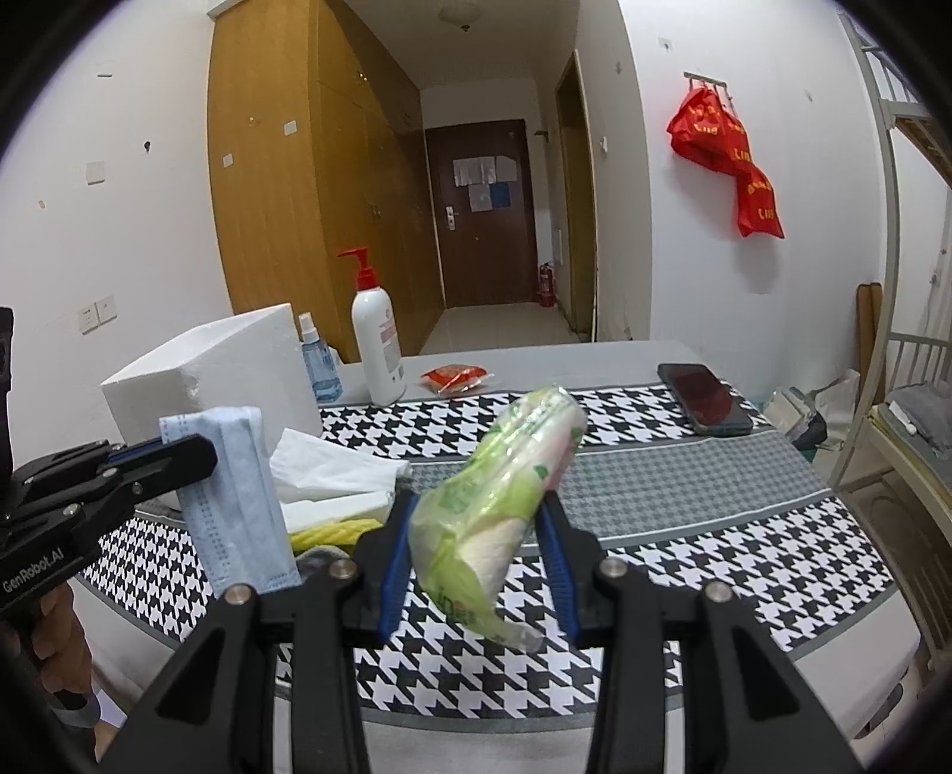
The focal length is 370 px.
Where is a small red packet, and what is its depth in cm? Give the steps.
Pixel: (447, 380)
Endpoints: (425, 385), (486, 372)
Apparent span = sqrt((486 - 425)^2 + (385 - 372)^2) = 62 px
Real span: about 8.2 cm
Distance = focal length * real span / apparent span = 370 * 8.2 / 62 = 48.9 cm
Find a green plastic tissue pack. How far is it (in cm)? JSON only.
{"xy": [467, 525], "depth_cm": 9.2}
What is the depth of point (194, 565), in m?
0.230
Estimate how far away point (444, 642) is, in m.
0.183
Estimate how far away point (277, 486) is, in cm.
26.8
